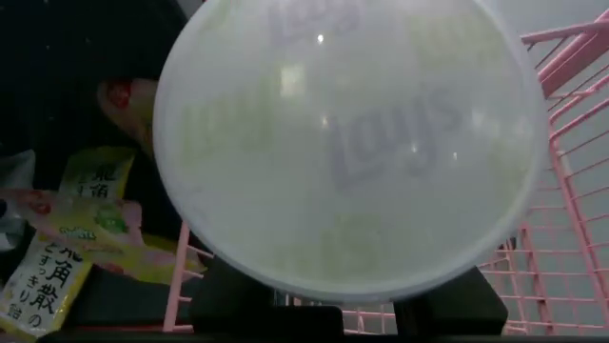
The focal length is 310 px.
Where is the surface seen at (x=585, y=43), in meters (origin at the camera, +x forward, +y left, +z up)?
(0.285, -0.250, 0.115)

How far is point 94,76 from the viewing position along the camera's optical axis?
1.313ft

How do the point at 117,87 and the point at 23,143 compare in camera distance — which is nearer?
the point at 117,87

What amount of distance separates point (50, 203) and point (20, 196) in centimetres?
3.8

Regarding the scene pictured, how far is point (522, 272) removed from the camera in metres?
0.362

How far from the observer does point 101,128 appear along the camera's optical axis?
521 millimetres

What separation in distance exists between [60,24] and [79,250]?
0.855 feet

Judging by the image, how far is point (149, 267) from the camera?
15.79 inches

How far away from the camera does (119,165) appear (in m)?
0.550

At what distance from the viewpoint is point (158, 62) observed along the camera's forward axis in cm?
38.1

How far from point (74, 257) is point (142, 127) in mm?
252

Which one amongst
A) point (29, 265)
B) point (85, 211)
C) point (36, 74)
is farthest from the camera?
point (29, 265)

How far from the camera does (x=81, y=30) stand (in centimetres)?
34.2

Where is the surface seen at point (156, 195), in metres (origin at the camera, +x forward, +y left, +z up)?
(0.530, 0.249, -0.039)

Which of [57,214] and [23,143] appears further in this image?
[23,143]

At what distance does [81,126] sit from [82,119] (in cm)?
2.5

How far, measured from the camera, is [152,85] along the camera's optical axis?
15.11 inches
